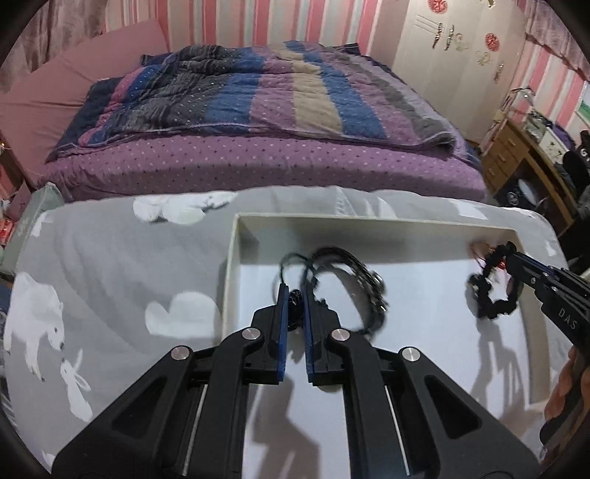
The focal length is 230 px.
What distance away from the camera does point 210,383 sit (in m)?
0.05

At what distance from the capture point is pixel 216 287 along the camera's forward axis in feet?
0.51

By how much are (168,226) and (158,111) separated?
842mm

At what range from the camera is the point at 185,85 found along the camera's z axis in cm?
87.0

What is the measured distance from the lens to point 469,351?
141mm

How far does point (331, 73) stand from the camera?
3.503 ft

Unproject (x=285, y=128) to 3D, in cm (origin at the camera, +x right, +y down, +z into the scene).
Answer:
(-3.0, -35.8, 70.8)

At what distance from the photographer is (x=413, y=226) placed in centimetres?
17.2

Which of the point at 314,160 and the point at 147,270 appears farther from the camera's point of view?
the point at 314,160

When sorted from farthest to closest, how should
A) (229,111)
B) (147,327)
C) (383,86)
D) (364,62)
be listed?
(364,62) > (383,86) > (229,111) > (147,327)

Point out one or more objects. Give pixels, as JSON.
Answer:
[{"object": "black beaded bracelet", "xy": [494, 291]}]

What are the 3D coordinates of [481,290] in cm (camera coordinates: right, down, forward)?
(17.6, 5.2, 15.6)

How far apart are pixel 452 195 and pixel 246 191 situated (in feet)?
3.08

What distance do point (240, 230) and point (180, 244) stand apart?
0.06 meters

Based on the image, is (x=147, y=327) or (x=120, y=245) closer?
(x=147, y=327)

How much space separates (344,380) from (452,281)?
0.18 meters

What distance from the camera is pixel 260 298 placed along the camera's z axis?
15.7cm

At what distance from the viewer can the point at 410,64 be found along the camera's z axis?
1420 millimetres
